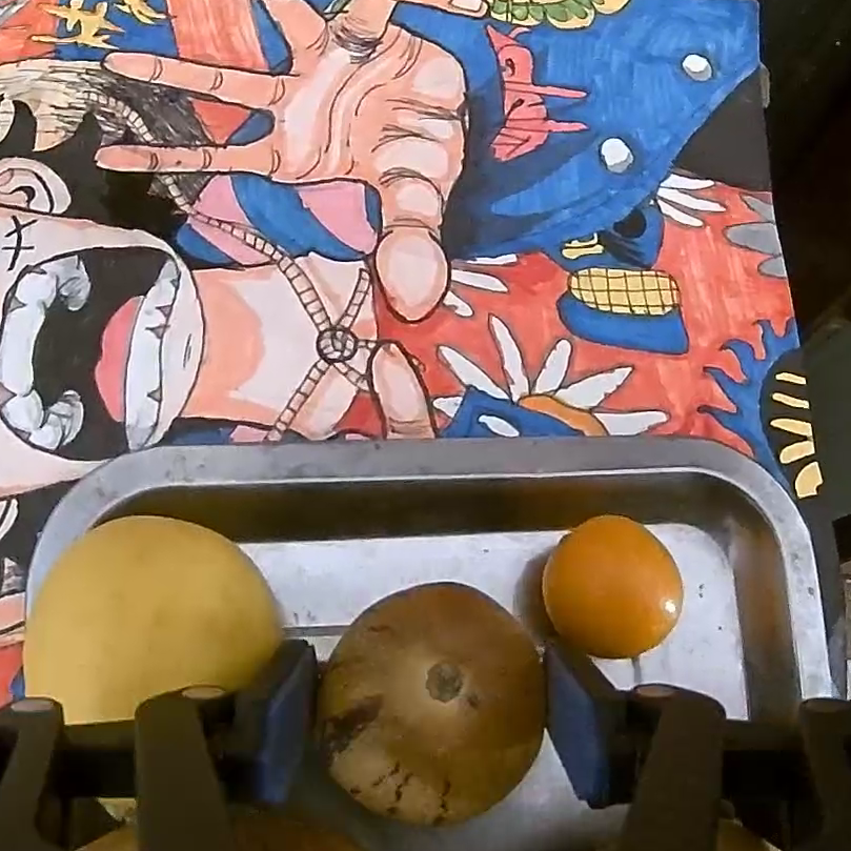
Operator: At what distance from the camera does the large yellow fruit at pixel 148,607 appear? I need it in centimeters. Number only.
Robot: 13.7
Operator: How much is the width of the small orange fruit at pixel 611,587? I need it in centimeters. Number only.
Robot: 3.3
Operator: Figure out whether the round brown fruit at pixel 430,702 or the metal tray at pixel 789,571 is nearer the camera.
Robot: round brown fruit
